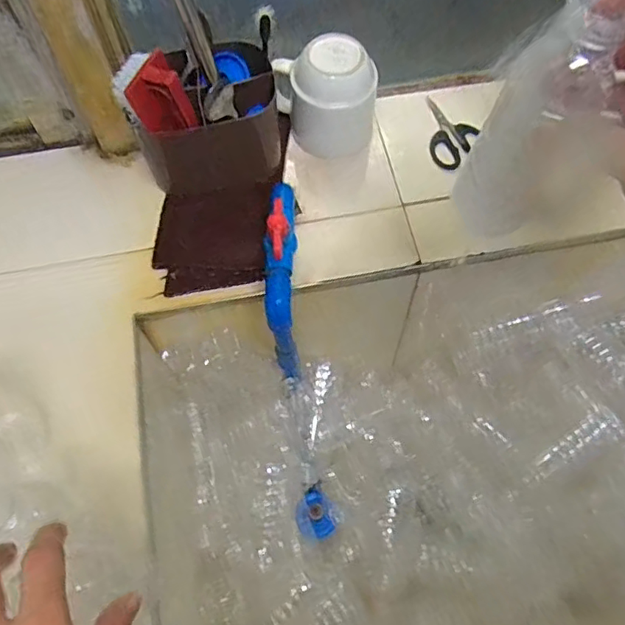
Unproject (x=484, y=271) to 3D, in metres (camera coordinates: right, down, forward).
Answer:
(0.251, -0.060, 0.823)

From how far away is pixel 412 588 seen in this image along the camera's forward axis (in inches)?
28.00

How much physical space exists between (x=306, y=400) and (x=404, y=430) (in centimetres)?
16.4

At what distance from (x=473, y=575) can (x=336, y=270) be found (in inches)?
16.33

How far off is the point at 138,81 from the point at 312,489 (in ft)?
1.778

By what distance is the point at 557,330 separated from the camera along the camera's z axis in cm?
78.0

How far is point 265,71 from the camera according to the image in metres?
0.588

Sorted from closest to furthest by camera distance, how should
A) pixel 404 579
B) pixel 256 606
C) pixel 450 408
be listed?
pixel 256 606, pixel 404 579, pixel 450 408

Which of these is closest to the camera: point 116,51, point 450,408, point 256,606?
point 116,51

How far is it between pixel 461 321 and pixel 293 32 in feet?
1.516

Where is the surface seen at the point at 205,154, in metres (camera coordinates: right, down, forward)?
(-0.115, -0.170, 0.606)

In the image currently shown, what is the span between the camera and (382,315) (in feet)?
2.705

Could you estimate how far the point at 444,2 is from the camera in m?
0.642

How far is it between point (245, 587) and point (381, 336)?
14.98 inches

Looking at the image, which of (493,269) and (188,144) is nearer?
(188,144)

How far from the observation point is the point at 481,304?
32.94 inches

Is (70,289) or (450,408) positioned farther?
(450,408)

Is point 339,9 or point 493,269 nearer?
point 339,9

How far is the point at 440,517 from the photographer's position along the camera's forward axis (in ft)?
2.500

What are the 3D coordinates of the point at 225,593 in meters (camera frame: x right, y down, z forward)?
(-0.098, 0.316, 0.633)

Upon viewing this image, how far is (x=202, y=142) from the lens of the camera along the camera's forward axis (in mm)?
598

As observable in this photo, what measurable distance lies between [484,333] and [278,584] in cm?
41.2

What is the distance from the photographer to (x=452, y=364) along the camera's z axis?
855 mm
